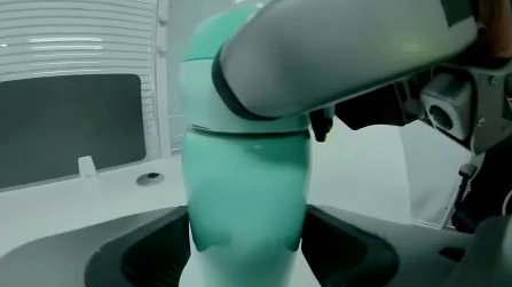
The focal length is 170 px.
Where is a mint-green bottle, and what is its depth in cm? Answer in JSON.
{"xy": [245, 170], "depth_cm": 5.6}
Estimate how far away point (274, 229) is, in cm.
6.3
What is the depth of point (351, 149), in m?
0.593
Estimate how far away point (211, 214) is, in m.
0.063
